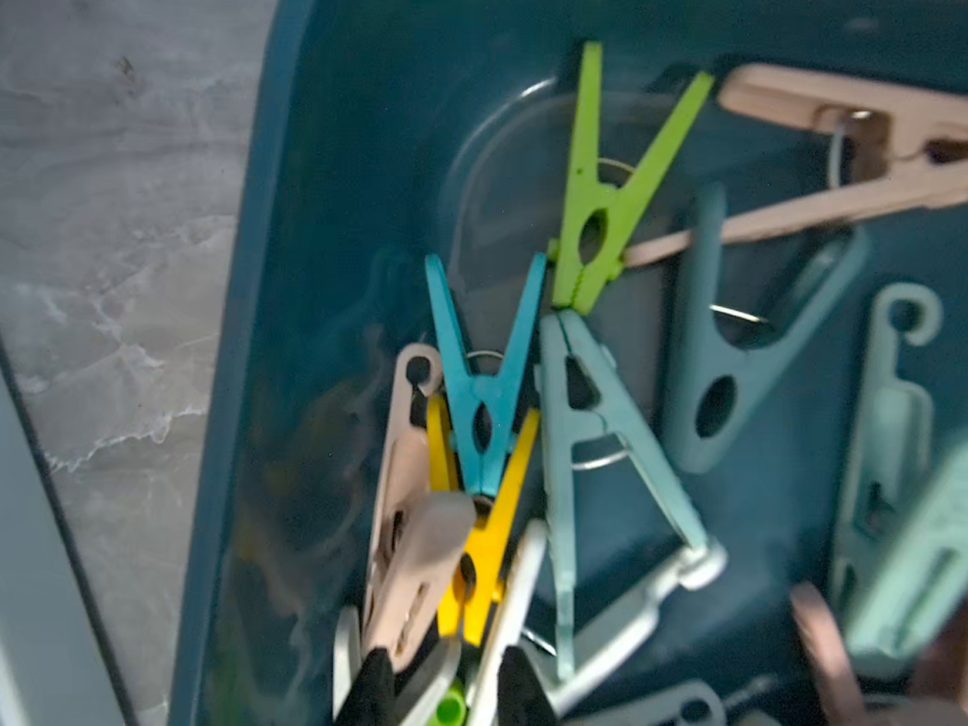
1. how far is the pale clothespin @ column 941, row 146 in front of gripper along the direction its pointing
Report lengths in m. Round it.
0.05 m
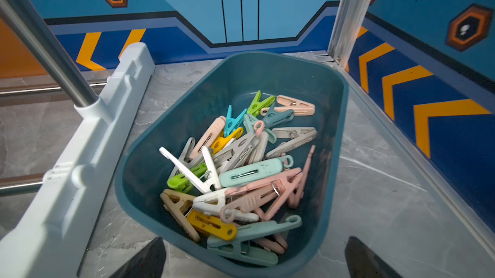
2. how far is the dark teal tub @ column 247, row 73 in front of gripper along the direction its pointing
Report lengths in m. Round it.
0.24 m
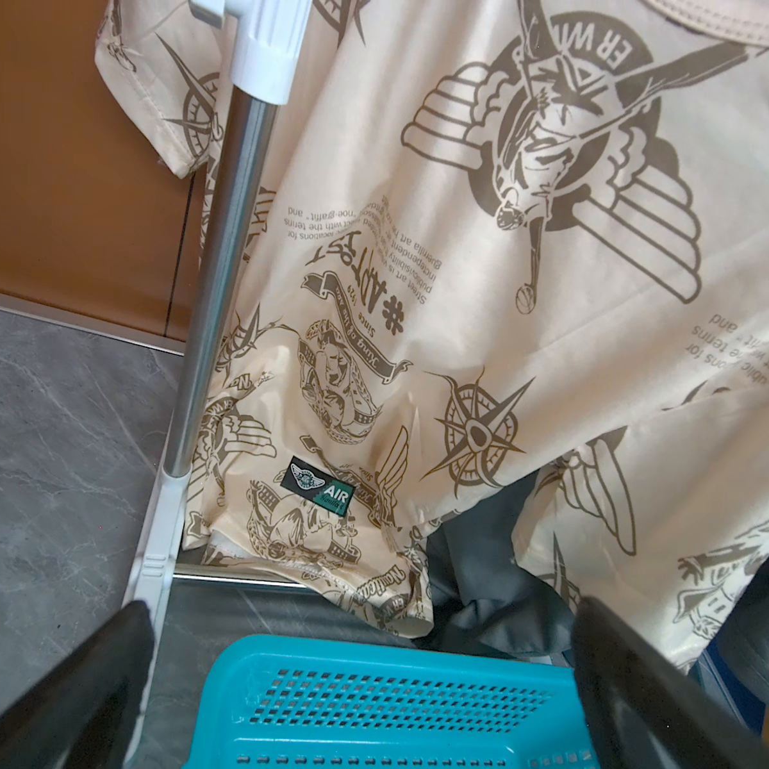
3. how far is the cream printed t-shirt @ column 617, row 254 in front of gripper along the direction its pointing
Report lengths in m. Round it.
0.15 m
